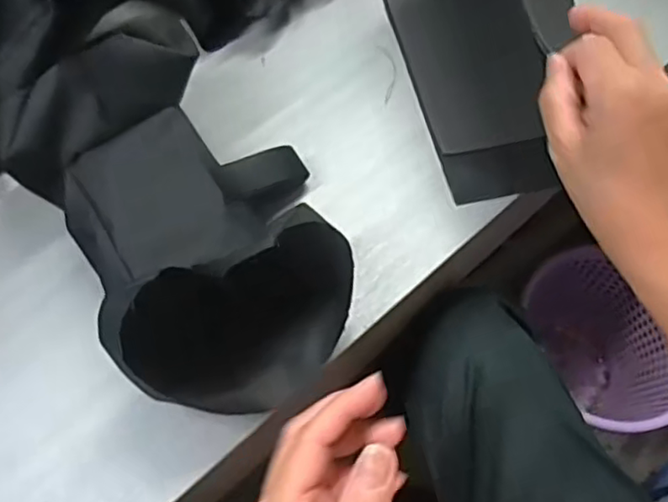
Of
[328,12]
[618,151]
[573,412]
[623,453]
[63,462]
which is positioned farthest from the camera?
[623,453]

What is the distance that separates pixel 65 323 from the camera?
450mm

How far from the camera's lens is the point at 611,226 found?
347 mm

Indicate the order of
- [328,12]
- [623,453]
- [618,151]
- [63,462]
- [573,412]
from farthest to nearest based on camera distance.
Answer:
[623,453]
[328,12]
[573,412]
[63,462]
[618,151]

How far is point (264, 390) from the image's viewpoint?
42.5 cm

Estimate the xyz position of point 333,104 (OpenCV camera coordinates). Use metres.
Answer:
(0.000, -0.123, 0.539)

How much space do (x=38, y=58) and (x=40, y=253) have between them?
0.467ft

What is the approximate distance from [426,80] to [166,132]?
23.1 cm

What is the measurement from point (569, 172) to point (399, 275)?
15.6 centimetres

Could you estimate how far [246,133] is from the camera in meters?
0.511

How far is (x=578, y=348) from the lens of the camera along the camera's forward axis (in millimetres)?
1137

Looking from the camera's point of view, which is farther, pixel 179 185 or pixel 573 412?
pixel 573 412

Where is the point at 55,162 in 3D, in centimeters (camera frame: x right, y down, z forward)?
(-19.2, -6.1, 44.0)

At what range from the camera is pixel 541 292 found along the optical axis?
1.158 meters

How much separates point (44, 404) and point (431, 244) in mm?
294

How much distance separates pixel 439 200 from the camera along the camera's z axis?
0.500 metres

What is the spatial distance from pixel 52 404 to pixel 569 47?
1.305ft

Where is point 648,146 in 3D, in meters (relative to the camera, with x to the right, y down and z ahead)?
(0.161, -0.054, 0.328)

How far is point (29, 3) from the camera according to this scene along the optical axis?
468 millimetres

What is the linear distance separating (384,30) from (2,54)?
30.9cm

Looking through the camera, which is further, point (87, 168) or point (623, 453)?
point (623, 453)

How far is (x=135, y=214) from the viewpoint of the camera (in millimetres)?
416

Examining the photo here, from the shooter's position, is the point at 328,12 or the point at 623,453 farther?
the point at 623,453
